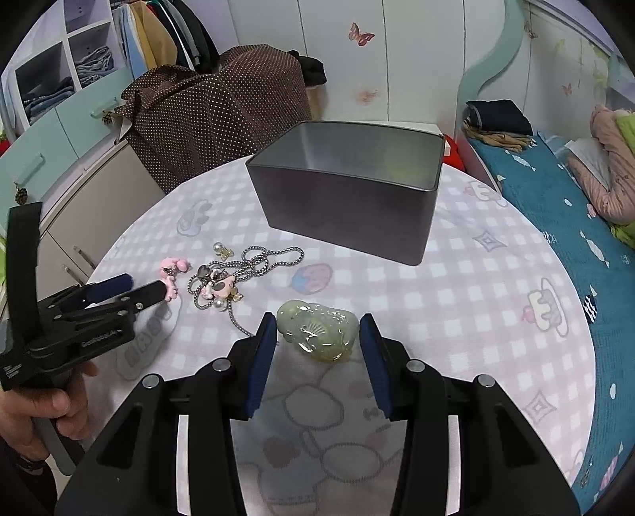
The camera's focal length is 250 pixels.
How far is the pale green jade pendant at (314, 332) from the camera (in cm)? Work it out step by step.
Actual size: about 2.7 cm
Endpoints: (309, 354), (322, 305)
Apparent size = sqrt((322 - 309)^2 + (354 - 305)^2) = 51 px
Depth = focal length * actual size / apparent size = 250 * 2.7 / 51 = 13.2 cm
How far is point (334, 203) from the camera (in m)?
0.17
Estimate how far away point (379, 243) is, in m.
0.17
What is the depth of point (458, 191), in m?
0.22
